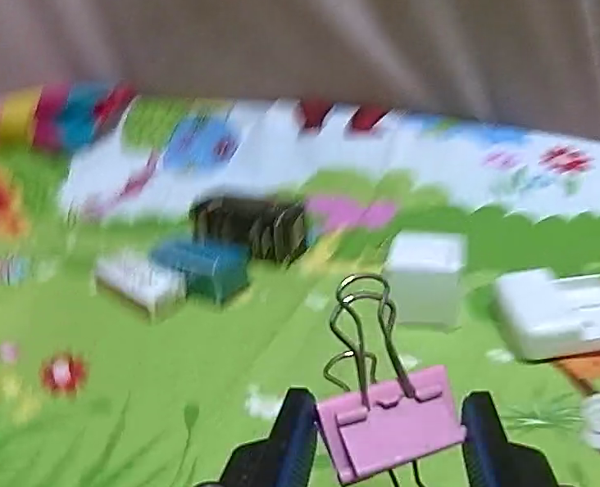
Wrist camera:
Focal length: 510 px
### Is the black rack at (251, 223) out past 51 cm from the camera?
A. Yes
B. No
B

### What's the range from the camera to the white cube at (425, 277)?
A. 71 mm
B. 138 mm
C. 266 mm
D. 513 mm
C

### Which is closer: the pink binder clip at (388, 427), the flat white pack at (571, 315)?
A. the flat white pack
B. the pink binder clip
B

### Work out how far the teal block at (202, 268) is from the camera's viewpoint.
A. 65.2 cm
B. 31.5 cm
B

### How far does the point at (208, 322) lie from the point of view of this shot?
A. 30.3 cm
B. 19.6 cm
A

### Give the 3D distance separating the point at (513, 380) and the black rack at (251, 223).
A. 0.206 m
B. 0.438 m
A

